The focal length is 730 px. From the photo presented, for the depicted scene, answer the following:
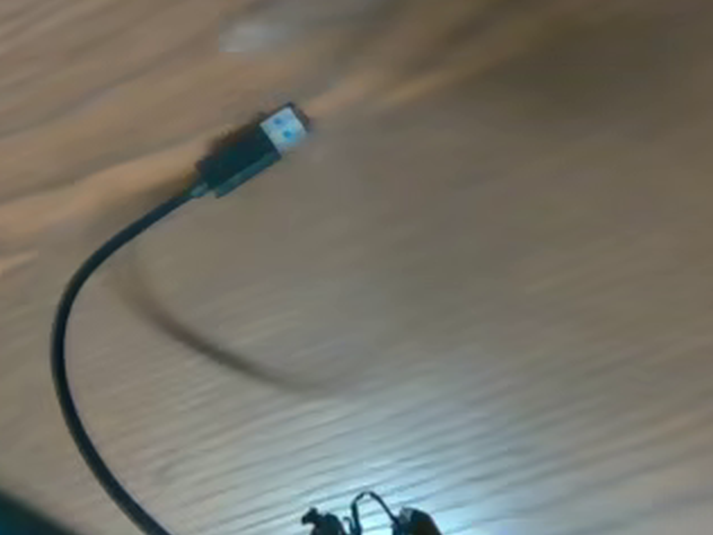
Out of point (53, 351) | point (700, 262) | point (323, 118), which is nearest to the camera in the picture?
point (700, 262)

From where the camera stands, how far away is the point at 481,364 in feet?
0.829

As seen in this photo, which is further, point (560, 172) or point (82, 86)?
point (82, 86)

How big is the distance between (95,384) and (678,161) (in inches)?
8.81

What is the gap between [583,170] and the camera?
24.6cm

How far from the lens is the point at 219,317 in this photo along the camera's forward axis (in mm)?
270

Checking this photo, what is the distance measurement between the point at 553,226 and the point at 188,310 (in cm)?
13.5

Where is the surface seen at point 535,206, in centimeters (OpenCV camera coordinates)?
(6.1, -2.0, 24.9)

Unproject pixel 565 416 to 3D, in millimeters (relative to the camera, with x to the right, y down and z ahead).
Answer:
(71, 51, 248)

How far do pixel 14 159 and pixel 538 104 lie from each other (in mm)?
197

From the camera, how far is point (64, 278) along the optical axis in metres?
0.281

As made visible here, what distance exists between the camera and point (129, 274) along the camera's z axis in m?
0.277

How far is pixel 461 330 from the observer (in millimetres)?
254

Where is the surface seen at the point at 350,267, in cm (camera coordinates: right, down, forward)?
(-0.2, 0.0, 26.1)

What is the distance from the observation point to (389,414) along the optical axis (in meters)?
0.259

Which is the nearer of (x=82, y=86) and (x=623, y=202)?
(x=623, y=202)

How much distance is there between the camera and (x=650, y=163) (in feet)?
0.795

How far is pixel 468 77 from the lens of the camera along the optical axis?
0.830 ft

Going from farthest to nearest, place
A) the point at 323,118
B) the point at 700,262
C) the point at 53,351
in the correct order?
the point at 53,351 > the point at 323,118 > the point at 700,262

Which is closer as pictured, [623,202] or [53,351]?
[623,202]

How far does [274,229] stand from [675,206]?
0.449 feet

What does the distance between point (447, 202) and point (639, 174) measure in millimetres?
63

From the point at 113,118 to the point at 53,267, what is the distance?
6.2 cm
